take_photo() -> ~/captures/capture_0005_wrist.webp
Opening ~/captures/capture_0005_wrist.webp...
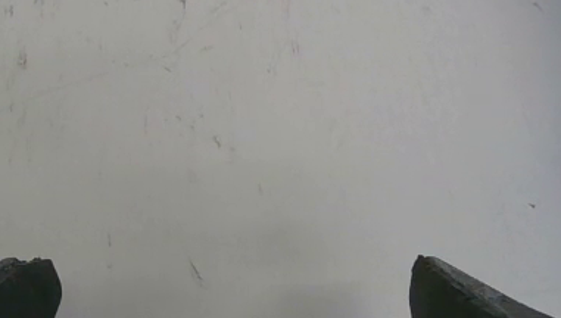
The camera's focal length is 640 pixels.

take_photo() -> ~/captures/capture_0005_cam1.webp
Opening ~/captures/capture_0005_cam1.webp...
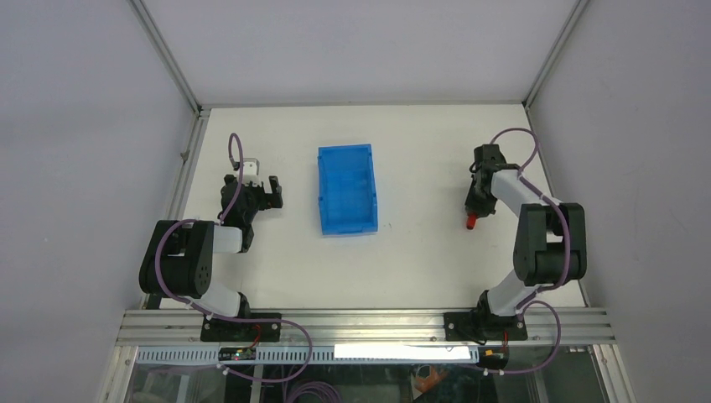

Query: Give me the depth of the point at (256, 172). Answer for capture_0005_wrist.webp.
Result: ~204 millimetres
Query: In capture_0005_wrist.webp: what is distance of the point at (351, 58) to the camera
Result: ~221 millimetres
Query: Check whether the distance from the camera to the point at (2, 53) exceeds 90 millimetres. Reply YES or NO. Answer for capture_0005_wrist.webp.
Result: YES
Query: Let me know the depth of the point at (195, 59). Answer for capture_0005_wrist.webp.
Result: ~218 millimetres
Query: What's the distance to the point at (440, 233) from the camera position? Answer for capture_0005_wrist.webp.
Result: ~200 millimetres
